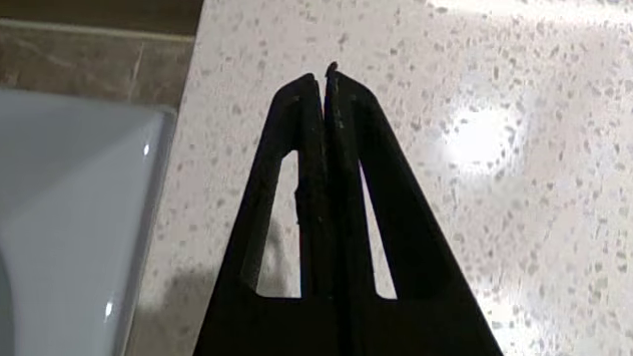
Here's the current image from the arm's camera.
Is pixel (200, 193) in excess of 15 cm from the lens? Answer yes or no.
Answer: Yes.
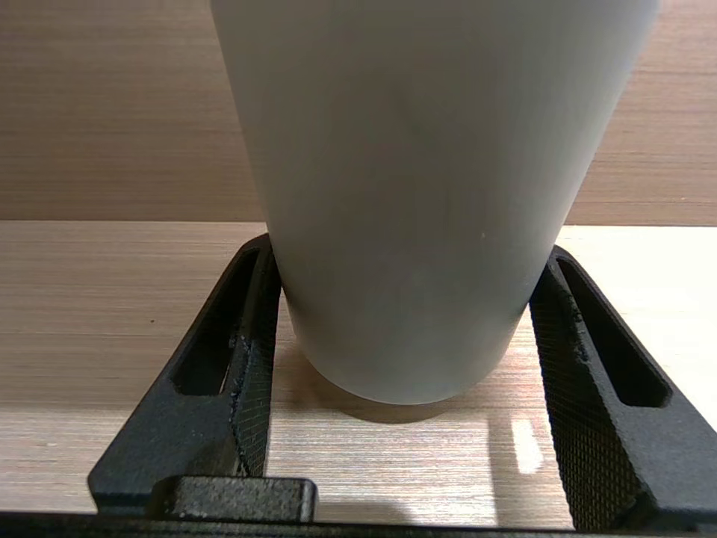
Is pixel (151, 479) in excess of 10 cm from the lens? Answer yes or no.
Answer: No.
